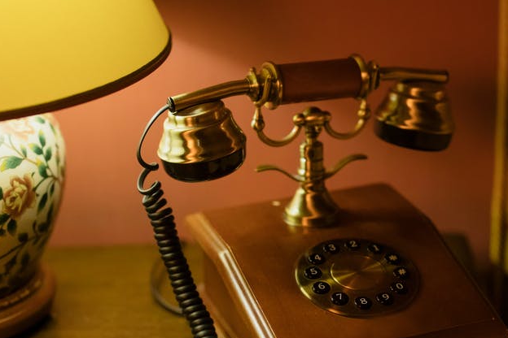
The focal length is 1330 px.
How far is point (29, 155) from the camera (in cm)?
96.1
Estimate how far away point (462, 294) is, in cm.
95.5
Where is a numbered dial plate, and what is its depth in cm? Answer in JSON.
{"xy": [356, 277], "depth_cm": 95.5}
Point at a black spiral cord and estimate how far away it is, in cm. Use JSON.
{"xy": [200, 333], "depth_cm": 98.5}
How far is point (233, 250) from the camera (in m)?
0.971
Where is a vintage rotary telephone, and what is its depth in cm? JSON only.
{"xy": [317, 266], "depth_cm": 96.2}
